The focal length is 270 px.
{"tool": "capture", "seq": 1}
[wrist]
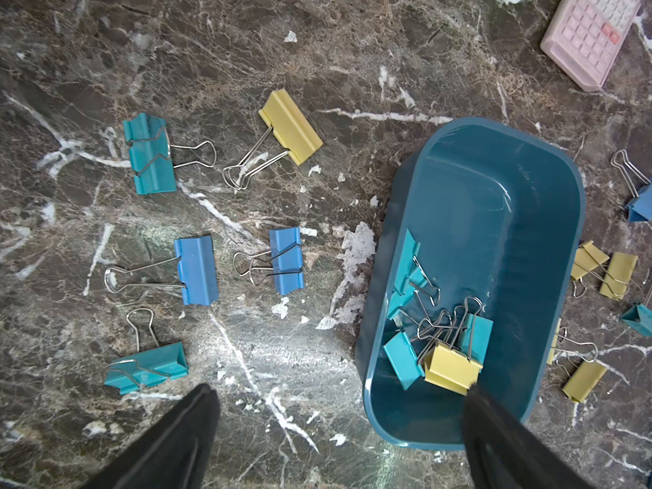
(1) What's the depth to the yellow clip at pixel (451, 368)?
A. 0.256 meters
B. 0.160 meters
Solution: A.
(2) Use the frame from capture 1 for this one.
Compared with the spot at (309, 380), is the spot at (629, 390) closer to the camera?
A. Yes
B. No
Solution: B.
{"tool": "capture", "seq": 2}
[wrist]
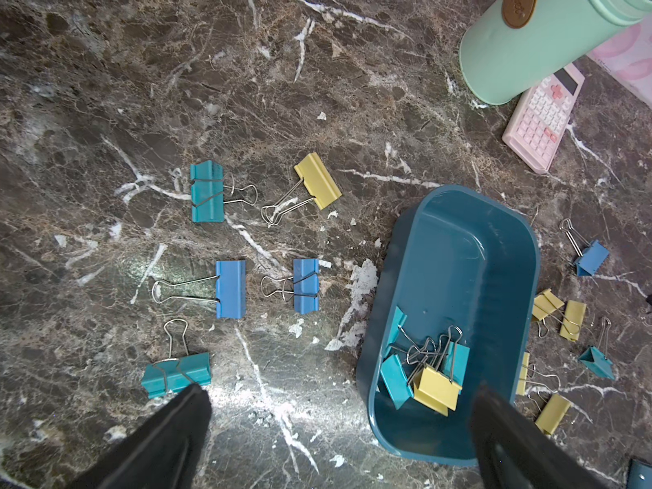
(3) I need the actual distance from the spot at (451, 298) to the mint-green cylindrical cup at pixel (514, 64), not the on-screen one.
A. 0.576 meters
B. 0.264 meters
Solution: B.
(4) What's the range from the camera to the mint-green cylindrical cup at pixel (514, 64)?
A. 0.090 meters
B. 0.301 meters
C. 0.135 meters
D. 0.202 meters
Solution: B.
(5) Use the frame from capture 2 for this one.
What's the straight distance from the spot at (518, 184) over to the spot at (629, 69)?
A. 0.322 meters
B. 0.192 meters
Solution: A.
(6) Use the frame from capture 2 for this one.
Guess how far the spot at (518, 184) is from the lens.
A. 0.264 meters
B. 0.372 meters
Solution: B.
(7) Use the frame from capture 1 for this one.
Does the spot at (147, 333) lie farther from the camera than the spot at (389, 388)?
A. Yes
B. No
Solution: B.
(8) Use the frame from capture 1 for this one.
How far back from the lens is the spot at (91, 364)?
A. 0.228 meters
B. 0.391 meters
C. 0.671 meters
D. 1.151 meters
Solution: A.
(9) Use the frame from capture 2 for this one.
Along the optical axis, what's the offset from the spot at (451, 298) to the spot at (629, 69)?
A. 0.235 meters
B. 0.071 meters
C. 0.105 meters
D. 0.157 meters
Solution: C.
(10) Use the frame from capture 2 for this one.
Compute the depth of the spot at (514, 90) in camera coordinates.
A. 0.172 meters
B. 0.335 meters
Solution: B.
